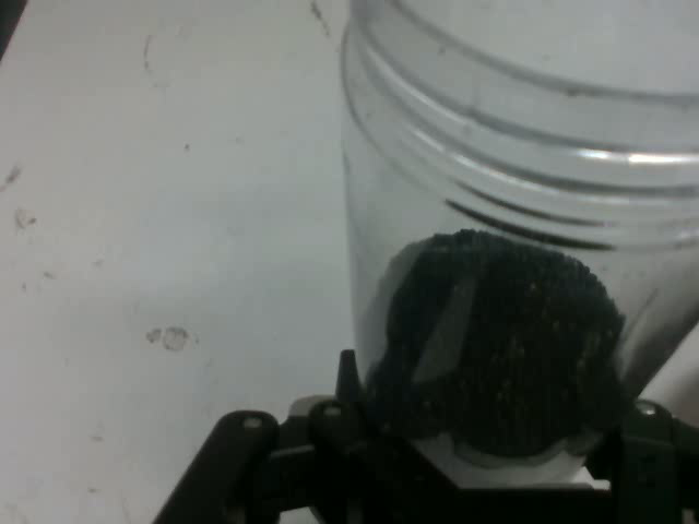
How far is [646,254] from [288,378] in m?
0.17

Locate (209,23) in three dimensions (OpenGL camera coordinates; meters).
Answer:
(-0.096, 0.163, -0.454)

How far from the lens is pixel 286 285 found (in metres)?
0.34

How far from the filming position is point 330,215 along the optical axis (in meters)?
0.36

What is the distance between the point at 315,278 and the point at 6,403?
15.9cm

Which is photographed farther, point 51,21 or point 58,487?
point 51,21

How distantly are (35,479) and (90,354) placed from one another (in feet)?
0.20

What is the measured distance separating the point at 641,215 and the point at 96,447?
0.27 m

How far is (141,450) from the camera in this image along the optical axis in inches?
11.76

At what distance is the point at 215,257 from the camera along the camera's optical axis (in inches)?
13.87

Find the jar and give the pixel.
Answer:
(513, 218)

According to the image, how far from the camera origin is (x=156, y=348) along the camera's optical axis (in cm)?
32.6

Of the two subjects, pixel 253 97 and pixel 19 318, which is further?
pixel 253 97

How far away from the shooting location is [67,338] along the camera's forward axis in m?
0.33

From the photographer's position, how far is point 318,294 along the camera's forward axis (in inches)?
13.10

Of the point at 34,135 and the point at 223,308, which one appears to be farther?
the point at 34,135

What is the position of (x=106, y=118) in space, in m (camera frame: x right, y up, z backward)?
(-0.153, 0.090, -0.418)

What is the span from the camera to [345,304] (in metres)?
0.33
